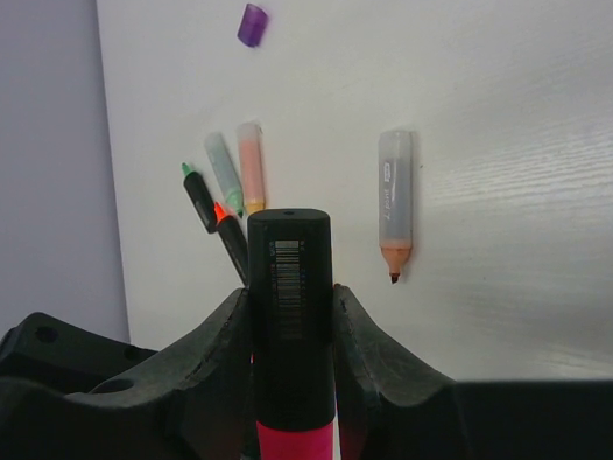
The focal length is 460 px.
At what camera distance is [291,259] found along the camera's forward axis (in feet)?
0.434

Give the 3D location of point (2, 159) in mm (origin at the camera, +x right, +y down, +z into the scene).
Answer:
(-461, -107, 697)

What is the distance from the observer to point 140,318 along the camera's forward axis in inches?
28.57

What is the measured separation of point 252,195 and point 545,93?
268 mm

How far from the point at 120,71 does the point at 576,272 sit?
2.289 ft

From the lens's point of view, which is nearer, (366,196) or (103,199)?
(366,196)

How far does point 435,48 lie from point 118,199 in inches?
24.39

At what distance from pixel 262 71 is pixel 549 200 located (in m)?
0.285

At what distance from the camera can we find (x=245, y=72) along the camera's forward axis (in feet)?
1.484

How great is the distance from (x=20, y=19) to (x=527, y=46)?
78.4 cm

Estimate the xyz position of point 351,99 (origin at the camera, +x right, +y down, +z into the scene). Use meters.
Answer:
(0.034, -0.097, 0.346)

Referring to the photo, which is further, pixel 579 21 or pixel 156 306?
pixel 156 306

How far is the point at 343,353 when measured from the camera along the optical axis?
0.096 m

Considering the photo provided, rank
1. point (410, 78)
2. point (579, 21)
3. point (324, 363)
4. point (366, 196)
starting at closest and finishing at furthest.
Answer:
point (324, 363) → point (579, 21) → point (410, 78) → point (366, 196)

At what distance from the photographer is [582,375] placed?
9.18 inches

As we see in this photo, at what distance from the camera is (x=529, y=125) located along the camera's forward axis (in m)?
0.246

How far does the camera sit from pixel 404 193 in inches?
11.97

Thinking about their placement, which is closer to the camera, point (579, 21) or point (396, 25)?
point (579, 21)

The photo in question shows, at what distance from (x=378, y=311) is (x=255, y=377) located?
0.673ft

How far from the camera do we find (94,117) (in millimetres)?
790

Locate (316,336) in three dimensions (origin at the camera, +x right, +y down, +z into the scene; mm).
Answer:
(3, 32, 139)

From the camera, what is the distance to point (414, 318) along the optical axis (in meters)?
0.314

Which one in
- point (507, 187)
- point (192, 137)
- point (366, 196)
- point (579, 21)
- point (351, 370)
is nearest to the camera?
point (351, 370)
